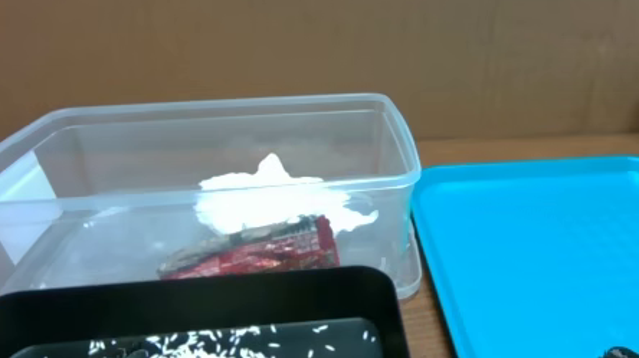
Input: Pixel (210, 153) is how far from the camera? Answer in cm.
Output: Roughly 47.4 cm
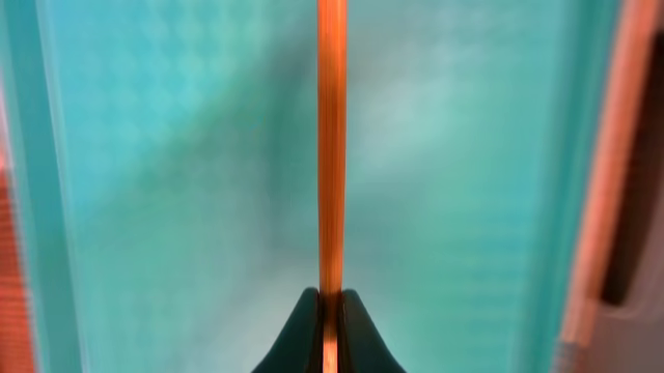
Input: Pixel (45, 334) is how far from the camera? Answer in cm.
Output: Roughly 18.9 cm
